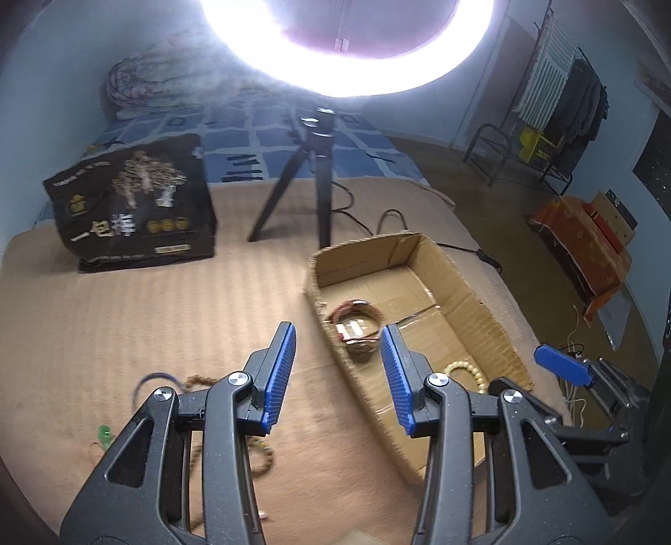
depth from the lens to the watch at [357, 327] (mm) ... 285
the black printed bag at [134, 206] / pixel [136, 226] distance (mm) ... 27
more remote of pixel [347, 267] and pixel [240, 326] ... pixel [347, 267]
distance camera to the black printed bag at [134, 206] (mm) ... 235
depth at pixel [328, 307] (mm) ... 297
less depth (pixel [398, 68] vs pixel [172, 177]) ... pixel [398, 68]
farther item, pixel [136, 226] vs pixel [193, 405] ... pixel [136, 226]
